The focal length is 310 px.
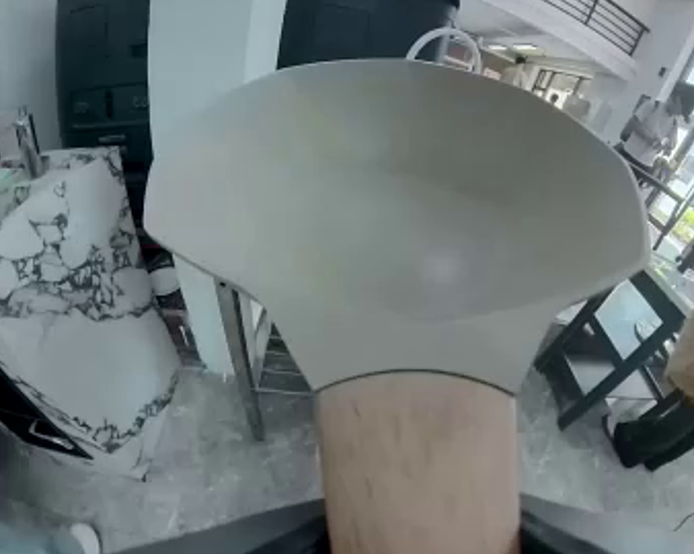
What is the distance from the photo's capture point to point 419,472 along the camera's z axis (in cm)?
6.3

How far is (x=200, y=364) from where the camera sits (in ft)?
3.791

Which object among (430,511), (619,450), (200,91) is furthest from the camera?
(619,450)

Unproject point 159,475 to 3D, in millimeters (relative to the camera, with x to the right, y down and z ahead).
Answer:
(-636, 588, 830)

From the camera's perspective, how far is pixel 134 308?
2.724 ft

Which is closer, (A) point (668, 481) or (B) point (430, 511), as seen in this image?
(B) point (430, 511)

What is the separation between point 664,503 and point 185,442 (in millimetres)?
2126

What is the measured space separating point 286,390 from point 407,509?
3.910ft

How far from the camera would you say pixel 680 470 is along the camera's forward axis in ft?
2.738

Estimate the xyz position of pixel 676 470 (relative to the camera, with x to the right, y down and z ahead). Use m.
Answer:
(1.727, 0.981, 0.839)

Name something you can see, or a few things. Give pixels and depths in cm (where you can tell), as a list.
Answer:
- pan [405, 216]
- wooden handle [409, 526]: 5.6 cm

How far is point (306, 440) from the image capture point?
979mm

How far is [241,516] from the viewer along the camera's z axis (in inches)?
30.01

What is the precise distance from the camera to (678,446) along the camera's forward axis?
0.725 meters

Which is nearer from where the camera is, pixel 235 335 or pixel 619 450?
pixel 235 335

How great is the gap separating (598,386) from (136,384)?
1639 mm

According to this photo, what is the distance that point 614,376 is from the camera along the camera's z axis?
0.852m

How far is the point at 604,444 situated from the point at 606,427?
100 mm
